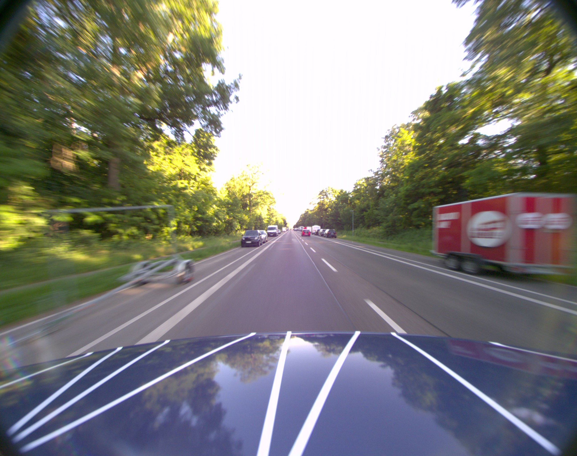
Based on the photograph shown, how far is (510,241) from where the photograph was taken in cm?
581

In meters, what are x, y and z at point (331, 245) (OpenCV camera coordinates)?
(3.94, 1.47, 19.08)

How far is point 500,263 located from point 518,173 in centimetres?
1236

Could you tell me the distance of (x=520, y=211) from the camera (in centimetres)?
565

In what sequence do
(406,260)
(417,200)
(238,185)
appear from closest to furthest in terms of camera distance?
(406,260), (417,200), (238,185)

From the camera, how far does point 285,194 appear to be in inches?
2263

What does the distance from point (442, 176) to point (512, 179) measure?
5874 mm

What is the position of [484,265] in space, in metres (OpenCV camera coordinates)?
(6.22, 1.13, 6.47)

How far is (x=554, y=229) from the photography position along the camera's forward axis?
5.66 meters

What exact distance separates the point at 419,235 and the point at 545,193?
861 centimetres

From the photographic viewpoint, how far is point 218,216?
26.7 meters

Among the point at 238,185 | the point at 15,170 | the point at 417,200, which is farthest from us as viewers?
the point at 238,185

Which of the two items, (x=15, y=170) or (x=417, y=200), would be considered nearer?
(x=15, y=170)

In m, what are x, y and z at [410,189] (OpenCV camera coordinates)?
(13.40, -4.51, 22.43)

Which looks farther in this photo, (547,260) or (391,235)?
(391,235)

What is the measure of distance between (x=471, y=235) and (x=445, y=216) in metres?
1.40

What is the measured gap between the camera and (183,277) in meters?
5.86

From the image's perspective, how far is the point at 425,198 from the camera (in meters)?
23.3

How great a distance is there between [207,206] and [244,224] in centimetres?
1904

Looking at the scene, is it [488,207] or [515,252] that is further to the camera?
[488,207]

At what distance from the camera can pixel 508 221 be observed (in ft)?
19.3

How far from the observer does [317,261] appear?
10.2 meters

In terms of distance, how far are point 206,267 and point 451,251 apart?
408 inches
